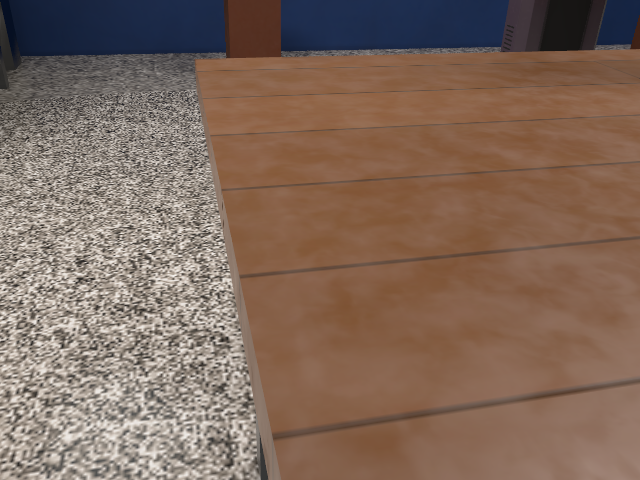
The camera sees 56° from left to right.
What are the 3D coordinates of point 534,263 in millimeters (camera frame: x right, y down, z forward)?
(152, 17, 424)

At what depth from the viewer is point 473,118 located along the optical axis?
714 mm

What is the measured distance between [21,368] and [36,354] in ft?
0.188

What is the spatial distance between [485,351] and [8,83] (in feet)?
13.554

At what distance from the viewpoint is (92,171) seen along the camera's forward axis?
8.673ft

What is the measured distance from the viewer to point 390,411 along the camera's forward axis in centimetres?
29.6

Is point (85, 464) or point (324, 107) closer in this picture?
point (324, 107)

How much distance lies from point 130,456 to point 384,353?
1.140 meters

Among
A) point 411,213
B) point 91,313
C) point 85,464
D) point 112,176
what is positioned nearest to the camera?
point 411,213

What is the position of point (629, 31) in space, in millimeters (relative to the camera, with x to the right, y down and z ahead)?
(2850, -1920, 5515)

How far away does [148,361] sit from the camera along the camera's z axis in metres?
1.569

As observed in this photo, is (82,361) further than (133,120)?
No

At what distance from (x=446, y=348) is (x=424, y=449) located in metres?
0.076

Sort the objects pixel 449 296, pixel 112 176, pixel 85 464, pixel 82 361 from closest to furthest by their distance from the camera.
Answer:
pixel 449 296, pixel 85 464, pixel 82 361, pixel 112 176

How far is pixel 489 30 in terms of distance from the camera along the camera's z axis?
17.083ft

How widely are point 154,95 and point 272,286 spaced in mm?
3569

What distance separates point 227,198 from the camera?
0.502 m

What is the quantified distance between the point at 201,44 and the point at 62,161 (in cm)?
233.2

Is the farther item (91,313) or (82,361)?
(91,313)

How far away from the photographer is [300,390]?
0.307m

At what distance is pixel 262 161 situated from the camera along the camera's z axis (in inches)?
22.69

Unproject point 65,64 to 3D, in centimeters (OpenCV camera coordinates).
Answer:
(-183.0, -126.2, 430.7)

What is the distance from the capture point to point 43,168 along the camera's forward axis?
265.7cm
